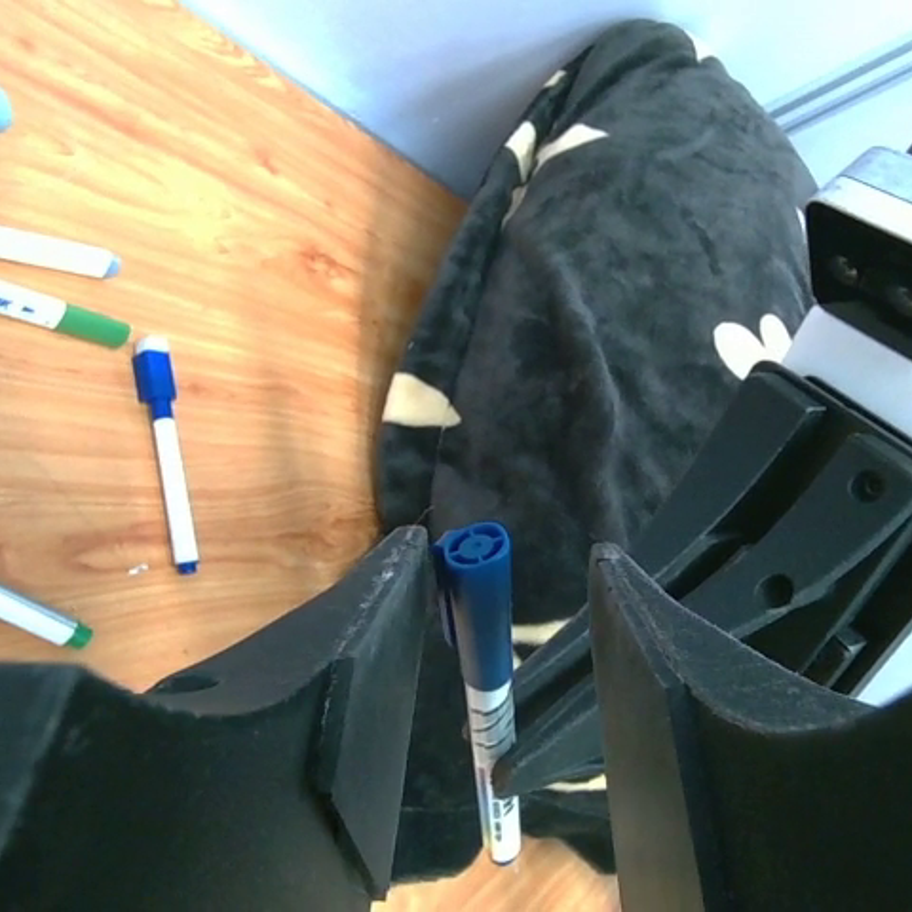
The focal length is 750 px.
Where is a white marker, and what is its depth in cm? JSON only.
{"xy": [152, 365], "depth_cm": 33.6}
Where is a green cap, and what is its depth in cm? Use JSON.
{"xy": [82, 323], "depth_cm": 31.5}
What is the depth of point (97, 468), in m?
0.31
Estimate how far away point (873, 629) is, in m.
0.20
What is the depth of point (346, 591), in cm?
11.0
